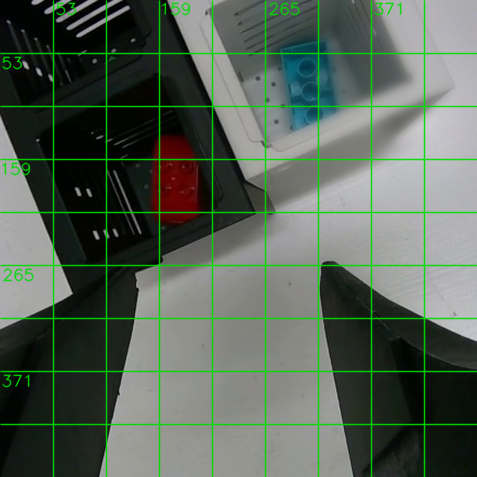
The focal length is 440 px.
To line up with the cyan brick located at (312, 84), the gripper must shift right.
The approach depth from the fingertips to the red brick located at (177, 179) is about 0.123 m.
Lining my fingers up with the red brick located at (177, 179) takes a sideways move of 0.038 m to the left.
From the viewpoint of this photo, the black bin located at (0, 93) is 0.233 m away.
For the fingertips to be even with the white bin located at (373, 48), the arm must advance 0.138 m.
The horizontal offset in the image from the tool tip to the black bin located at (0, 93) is 0.126 m to the left.
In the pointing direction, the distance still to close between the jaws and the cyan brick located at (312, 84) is 0.174 m.
